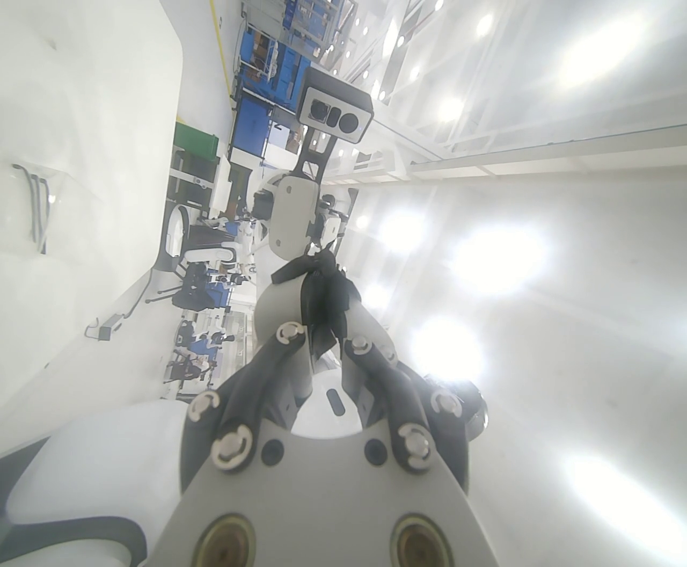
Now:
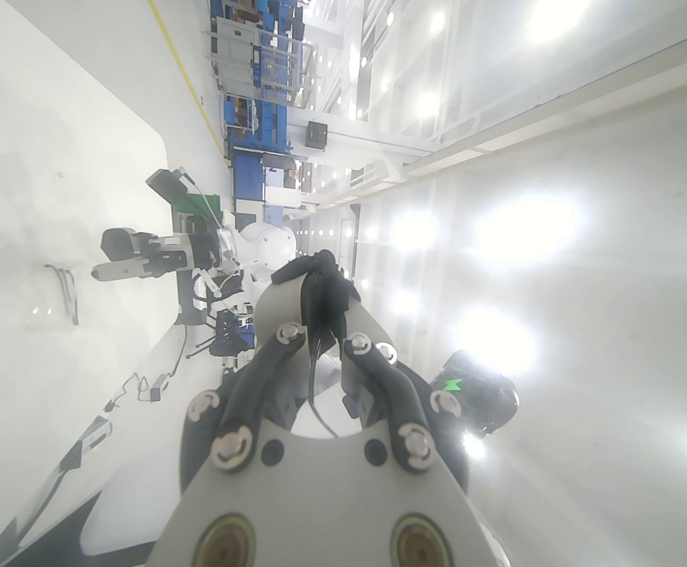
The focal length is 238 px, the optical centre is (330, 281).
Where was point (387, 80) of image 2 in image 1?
[418, 69]
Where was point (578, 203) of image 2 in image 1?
[554, 245]
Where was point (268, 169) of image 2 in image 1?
[274, 125]
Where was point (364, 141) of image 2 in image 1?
[380, 126]
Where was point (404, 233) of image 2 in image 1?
[393, 231]
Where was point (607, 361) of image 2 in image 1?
[534, 389]
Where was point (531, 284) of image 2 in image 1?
[492, 308]
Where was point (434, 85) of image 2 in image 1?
[462, 90]
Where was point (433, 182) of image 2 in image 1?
[434, 189]
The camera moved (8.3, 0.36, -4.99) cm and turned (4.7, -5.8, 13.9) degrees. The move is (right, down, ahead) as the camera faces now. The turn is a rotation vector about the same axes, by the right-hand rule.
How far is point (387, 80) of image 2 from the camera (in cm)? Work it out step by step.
Match in image 1: (418, 69)
Lens distortion: small
With the camera's turn undone = (418, 69) rotated by (-4.7, 5.8, -13.9) degrees = (389, 79)
Disparity in x = 389 - 387 = 2 px, too small to triangulate
Estimated depth: about 772.0 cm
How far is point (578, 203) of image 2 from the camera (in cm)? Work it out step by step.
Match in image 1: (554, 245)
Lens distortion: small
With the camera's turn undone = (554, 245) rotated by (-4.7, 5.8, -13.9) degrees = (584, 202)
Disparity in x = 584 - 578 = 6 px, too small to triangulate
Estimated depth: about 480.1 cm
